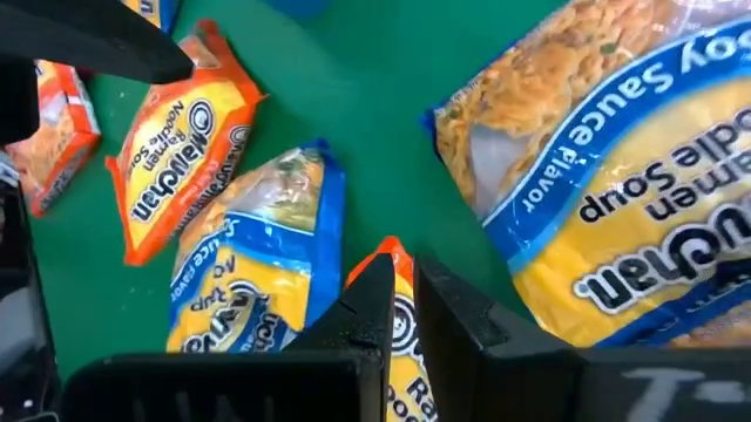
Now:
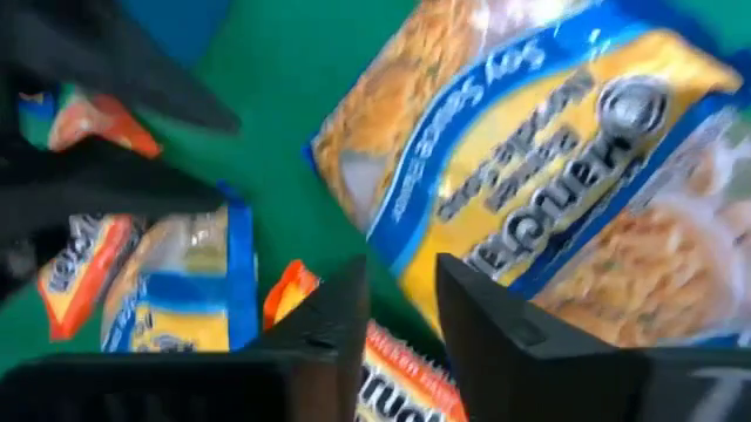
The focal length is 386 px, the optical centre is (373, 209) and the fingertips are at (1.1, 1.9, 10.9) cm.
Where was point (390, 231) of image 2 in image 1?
[516, 221]
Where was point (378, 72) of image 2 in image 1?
[531, 47]
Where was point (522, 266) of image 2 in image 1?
[675, 291]
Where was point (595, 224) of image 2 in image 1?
out of view
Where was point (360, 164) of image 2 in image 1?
[494, 142]
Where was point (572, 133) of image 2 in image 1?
out of view
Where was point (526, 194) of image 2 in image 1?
[706, 207]
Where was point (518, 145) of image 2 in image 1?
[710, 148]
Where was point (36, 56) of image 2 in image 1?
out of view
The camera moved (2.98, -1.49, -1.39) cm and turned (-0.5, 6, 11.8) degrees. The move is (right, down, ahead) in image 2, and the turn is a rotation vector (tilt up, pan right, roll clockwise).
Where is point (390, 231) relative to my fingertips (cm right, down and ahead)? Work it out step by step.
In image 1: (516, 221)
Lens distortion: small
Without the rotation = (516, 221) rotated by (0.5, -6, -11.8) degrees = (471, 193)
Disparity in x = 471 - 390 = 81 px
Pixels from centre = 471 - 373 = 98 px
Depth = (focal length × move right - pixels from centre × move ahead) / disparity = (386 × 2.98 - 98 × (-1.39)) / 81 = (1150.28 - (-136.22)) / 81 = 1286.5 / 81 = 15.9 cm
Right of the camera = (x - centre x) × depth / focal length = (390 - 373) × 15.9 / 386 = 0.7 cm
Down from the camera = (y - centre y) × depth / focal length = (231 - 209) × 15.9 / 386 = 0.9 cm
From the fingertips = (right, down, depth) - fingertips = (0.7, 0.9, 15.9) - (1.1, 1.9, 10.9) = (-0.4, -1.0, 5.0) cm
Between the fingers? no
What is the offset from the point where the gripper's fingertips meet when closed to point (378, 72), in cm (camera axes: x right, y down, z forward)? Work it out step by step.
In image 1: (531, 47)
Lens distortion: small
Without the rotation = (531, 47) rotated by (0.5, -6, -11.8) degrees = (451, 24)
Disparity in x = 451 - 378 = 73 px
Pixels from centre = 451 - 373 = 78 px
Depth = (focal length × move right - pixels from centre × move ahead) / disparity = (386 × 2.98 - 78 × (-1.39)) / 73 = (1150.28 - (-108.42)) / 73 = 1258.7 / 73 = 17.2 cm
Right of the camera = (x - centre x) × depth / focal length = (378 - 373) × 17.2 / 386 = 0.2 cm
Down from the camera = (y - centre y) × depth / focal length = (72 - 209) × 17.2 / 386 = -6.1 cm
From the fingertips = (right, down, depth) - fingertips = (0.2, -6.1, 17.2) - (1.1, 1.9, 10.9) = (-0.9, -8.0, 6.3) cm
Between the fingers? no
